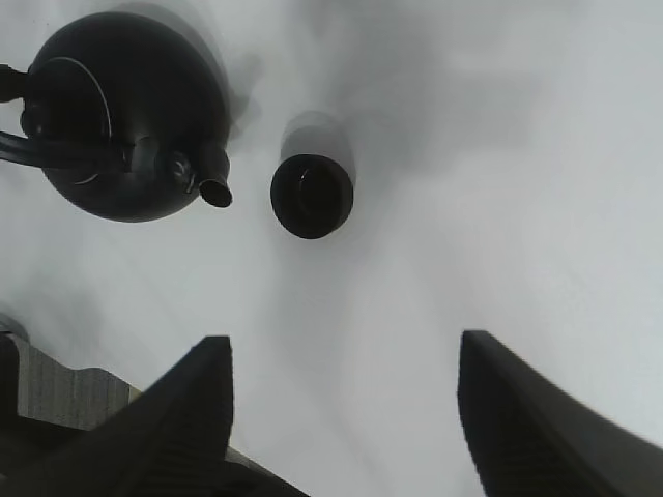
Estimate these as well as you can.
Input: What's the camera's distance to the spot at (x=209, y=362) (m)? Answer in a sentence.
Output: The depth of the spot at (x=209, y=362) is 0.101 meters.
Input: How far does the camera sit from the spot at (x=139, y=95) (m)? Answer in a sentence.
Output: The camera is separated from the spot at (x=139, y=95) by 0.281 meters.
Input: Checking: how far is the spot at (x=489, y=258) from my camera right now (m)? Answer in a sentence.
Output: From the viewpoint of this photo, the spot at (x=489, y=258) is 0.295 meters away.
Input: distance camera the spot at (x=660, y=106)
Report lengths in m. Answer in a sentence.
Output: Relative to the camera, the spot at (x=660, y=106) sits at a depth of 0.246 meters.
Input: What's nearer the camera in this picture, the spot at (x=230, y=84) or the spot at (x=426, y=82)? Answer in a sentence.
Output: Comparing the spot at (x=230, y=84) with the spot at (x=426, y=82), the nearer to the camera is the spot at (x=426, y=82).
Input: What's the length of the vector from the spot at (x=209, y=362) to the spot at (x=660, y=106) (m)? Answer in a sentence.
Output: In the real scene, the spot at (x=209, y=362) and the spot at (x=660, y=106) are separated by 0.245 meters, point to point.
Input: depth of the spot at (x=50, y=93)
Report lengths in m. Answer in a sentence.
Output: The picture puts the spot at (x=50, y=93) at a depth of 0.271 meters.
